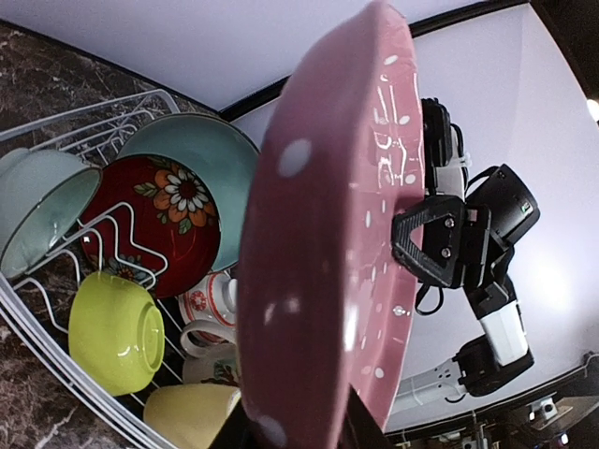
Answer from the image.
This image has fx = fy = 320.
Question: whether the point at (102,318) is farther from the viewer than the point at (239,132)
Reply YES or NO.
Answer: NO

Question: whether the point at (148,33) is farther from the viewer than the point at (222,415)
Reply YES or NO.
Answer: YES

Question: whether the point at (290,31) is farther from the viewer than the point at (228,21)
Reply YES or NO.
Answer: YES

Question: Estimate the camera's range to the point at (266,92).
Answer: That's 0.806 meters.

